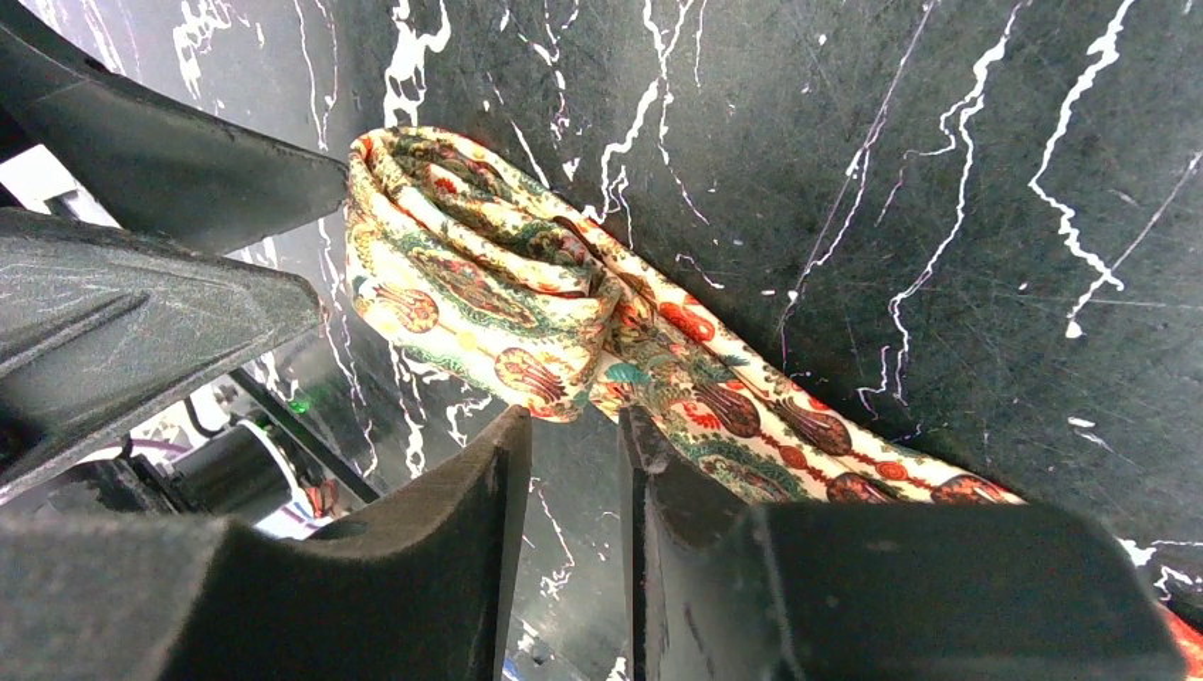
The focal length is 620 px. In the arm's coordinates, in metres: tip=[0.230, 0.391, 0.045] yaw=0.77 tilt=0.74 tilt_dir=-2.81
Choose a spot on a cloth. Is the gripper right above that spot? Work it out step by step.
Cloth: at (494, 284)
Spot straight below the gripper: (582, 410)
Gap right in the picture ≈ -0.015 m
Gap up in the picture ≈ 0.034 m
Picture right, in the arm's axes = (cos(yaw), sin(yaw)) = (cos(0.77), sin(0.77)) = (0.718, 0.696)
Picture up, in the arm's axes = (-sin(yaw), cos(yaw)) = (-0.696, 0.718)
Move = gap right × picture right + gap up × picture up = -0.015 × (0.718, 0.696) + 0.034 × (-0.696, 0.718) = (-0.034, 0.014) m
Goal = tip + move = (0.230, 0.391) + (-0.034, 0.014) = (0.196, 0.405) m
Length of the move = √((-0.034)² + 0.014²) = 0.037 m
Lined up (within 0.02 m)? 0.037 ≥ 0.02, so no
